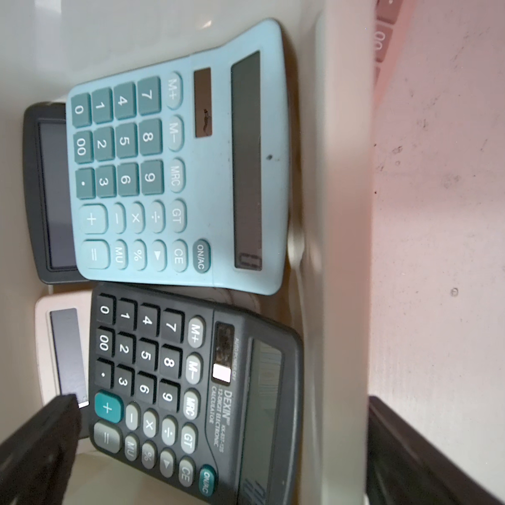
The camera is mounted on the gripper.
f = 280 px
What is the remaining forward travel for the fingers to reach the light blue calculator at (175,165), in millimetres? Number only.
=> 97
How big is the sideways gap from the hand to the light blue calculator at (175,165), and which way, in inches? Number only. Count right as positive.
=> -1.0
